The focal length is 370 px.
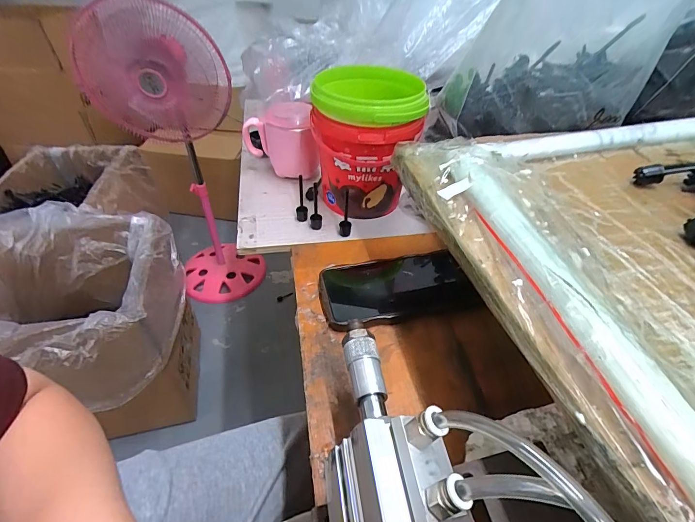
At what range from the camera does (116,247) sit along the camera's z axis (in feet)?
2.843

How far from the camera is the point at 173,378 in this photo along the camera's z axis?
0.897m

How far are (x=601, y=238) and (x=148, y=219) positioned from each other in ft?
2.937

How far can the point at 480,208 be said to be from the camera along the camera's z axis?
10.18 inches

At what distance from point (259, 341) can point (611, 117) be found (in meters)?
1.096

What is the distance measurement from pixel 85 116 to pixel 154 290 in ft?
3.544

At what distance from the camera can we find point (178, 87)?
33.43 inches

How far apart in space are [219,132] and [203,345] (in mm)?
910

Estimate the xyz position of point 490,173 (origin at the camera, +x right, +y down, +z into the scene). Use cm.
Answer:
(10.9, -6.7, 28.3)

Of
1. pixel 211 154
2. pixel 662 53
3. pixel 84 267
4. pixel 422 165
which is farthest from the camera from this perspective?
pixel 211 154

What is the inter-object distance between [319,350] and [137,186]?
1092 millimetres

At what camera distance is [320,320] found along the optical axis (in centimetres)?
36.1

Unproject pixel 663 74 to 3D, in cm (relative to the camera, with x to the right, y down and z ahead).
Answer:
(34.6, -20.4, 40.5)

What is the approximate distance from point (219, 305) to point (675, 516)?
1293 millimetres

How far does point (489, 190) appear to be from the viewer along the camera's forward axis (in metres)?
0.266

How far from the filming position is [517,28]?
0.404m

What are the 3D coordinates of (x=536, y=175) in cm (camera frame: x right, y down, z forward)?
(15.3, -6.9, 30.0)

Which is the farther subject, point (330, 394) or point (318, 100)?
point (318, 100)

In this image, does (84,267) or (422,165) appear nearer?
(422,165)

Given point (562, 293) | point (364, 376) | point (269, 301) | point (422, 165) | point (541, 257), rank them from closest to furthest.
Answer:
point (562, 293)
point (541, 257)
point (364, 376)
point (422, 165)
point (269, 301)

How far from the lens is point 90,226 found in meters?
0.848

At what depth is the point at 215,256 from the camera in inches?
55.36

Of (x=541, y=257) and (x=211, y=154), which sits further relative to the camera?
(x=211, y=154)
